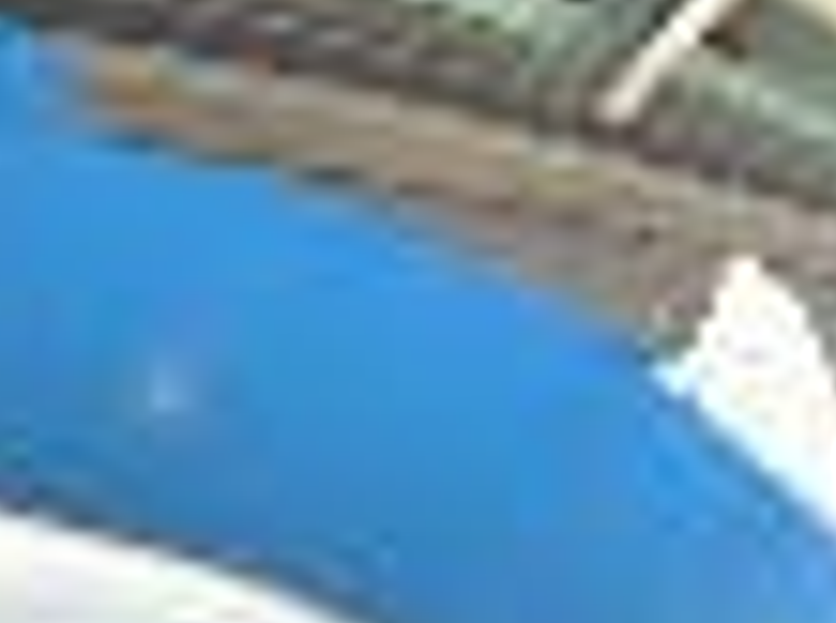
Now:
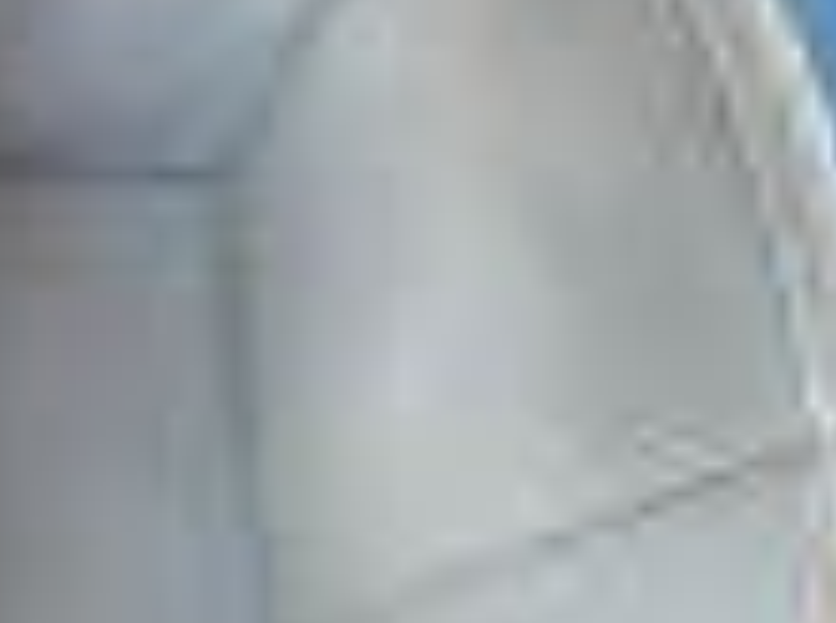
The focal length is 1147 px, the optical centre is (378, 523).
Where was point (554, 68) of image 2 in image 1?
out of view
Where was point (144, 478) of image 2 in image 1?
out of view
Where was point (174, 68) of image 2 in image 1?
out of view
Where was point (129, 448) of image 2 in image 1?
out of view
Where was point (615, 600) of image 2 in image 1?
out of view
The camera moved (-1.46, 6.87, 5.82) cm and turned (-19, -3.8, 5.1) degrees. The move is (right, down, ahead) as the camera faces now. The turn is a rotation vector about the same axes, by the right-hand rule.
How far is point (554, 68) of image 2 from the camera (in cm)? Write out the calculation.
Match in image 1: out of view, so can't triangulate
Depth ≈ 14.4 cm
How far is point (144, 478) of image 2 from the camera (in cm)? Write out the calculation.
Match in image 1: out of view, so can't triangulate
Depth ≈ 23.0 cm
